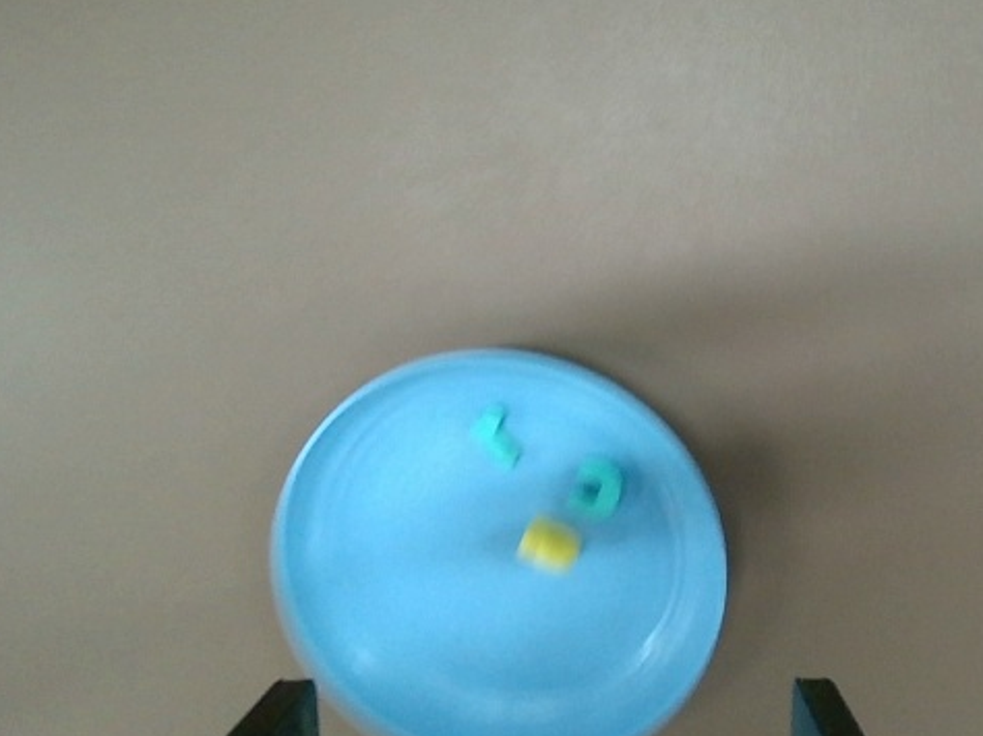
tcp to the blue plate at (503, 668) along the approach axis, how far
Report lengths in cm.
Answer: The forward offset of the blue plate at (503, 668) from the gripper's fingertips along the tool axis is 21 centimetres.
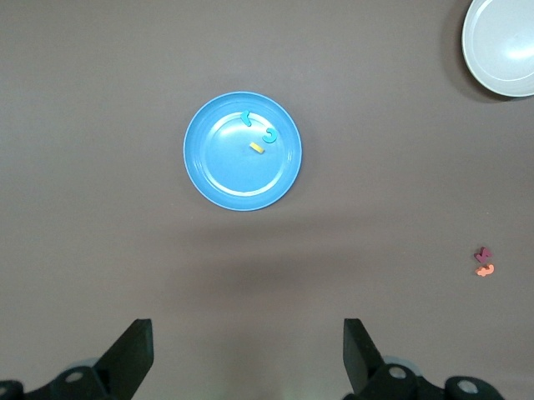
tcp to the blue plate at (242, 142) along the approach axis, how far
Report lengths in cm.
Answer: The forward offset of the blue plate at (242, 142) from the gripper's fingertips along the tool axis is 40 centimetres.
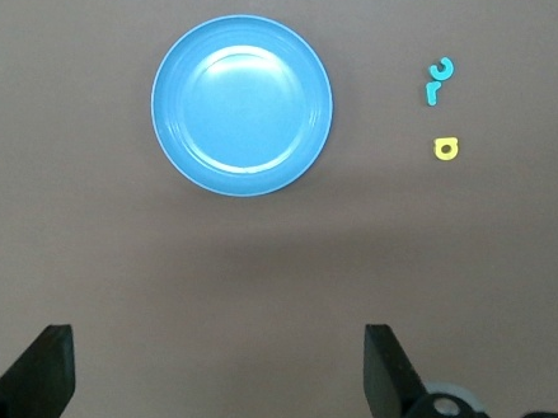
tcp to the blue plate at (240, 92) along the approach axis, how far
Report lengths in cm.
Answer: The forward offset of the blue plate at (240, 92) from the gripper's fingertips along the tool axis is 40 centimetres.
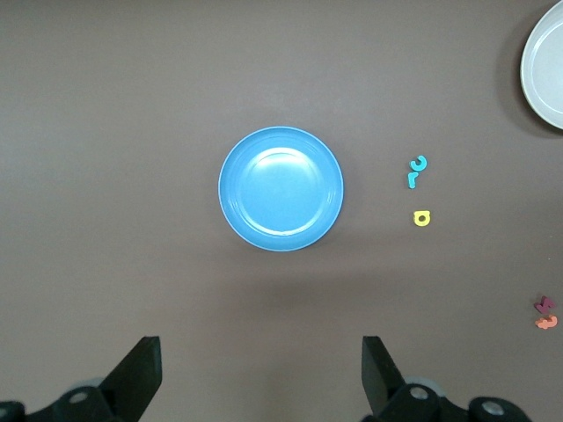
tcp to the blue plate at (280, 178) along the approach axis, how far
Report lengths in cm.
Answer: The forward offset of the blue plate at (280, 178) from the gripper's fingertips along the tool axis is 40 centimetres.
